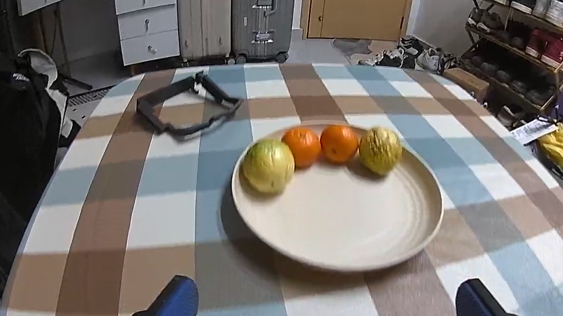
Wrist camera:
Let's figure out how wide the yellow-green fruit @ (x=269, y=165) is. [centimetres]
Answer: About 4.5 cm
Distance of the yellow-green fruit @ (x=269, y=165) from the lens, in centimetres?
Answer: About 26.3 cm
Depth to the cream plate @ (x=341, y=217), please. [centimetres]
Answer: About 28.2 cm
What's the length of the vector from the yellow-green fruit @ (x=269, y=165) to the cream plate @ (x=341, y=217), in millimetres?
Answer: About 80 mm
